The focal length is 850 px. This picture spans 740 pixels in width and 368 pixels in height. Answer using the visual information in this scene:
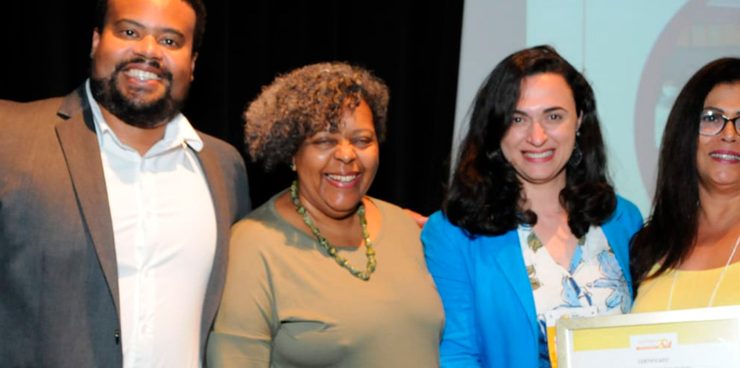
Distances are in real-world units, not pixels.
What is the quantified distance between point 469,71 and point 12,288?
7.50 ft

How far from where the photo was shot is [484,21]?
3.67m

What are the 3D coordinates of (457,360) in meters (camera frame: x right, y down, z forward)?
(0.22, 0.44, 2.09)

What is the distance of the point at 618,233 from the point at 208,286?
3.50 feet

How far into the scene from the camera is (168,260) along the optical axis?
6.63ft

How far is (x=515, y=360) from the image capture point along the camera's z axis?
205 centimetres

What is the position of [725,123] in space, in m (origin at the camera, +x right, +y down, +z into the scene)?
(0.87, -0.15, 2.07)

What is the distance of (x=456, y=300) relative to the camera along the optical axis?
2.13m

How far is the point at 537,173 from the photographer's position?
2164mm

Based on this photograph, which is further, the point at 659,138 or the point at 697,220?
the point at 659,138

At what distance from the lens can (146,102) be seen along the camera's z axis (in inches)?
82.0

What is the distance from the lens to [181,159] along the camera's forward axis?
2190mm

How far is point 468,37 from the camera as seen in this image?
3.69 meters

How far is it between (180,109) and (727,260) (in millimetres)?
1418

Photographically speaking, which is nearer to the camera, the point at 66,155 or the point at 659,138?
the point at 66,155

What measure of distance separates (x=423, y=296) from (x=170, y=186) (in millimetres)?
683

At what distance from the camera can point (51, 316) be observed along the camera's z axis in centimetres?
189

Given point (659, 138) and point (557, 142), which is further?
point (659, 138)

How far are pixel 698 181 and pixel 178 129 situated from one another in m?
1.34

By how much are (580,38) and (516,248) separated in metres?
1.71

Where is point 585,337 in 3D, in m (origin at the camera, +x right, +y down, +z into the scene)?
(0.50, 0.35, 1.92)
